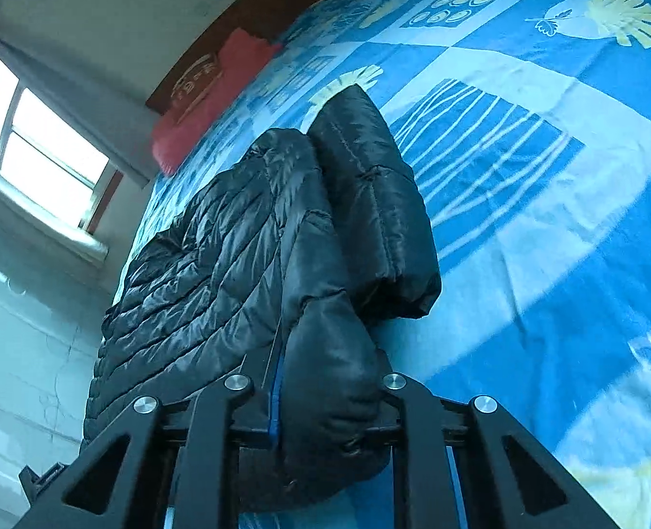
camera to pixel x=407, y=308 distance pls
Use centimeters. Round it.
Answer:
Approximately 12cm
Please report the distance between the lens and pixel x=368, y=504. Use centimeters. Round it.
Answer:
Approximately 9cm
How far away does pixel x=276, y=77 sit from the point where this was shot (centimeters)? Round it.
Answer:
Approximately 65cm
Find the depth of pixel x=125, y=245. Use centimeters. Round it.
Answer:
Approximately 186cm
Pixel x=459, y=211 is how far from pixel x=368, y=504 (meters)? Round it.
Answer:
Approximately 0.13m
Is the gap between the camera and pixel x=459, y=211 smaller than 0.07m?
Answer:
No
